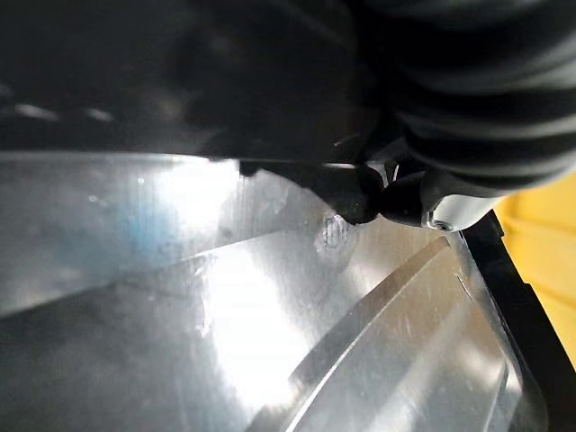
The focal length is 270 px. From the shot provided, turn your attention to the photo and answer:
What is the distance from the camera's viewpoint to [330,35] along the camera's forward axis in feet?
0.195

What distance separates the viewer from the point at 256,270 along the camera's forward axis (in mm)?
82

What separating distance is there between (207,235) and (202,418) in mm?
44

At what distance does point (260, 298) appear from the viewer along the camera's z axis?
82 mm

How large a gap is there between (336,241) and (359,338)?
0.039 metres

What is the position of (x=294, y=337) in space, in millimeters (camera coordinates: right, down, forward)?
(0, 36, 87)

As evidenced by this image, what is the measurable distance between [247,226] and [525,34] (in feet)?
0.240

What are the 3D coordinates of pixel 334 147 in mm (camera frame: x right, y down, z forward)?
(14, -28, 96)

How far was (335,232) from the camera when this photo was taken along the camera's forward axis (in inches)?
4.14

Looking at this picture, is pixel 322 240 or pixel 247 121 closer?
pixel 247 121

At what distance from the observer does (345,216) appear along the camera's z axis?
0.108 m

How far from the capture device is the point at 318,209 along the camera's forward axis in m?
0.100

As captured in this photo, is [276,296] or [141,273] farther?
[276,296]

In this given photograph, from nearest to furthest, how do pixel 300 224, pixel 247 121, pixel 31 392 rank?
pixel 31 392 < pixel 247 121 < pixel 300 224

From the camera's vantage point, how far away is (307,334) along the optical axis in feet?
0.297

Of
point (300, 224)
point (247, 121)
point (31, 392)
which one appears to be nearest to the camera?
point (31, 392)

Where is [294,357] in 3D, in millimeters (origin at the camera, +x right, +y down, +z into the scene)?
(0, 41, 85)

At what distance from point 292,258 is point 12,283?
6.6 cm

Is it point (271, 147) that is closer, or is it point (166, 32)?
point (166, 32)

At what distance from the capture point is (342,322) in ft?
0.336

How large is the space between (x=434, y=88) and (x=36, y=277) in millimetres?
94

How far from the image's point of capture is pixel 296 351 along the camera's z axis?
8.6 cm

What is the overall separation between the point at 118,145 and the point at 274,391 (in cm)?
7.5
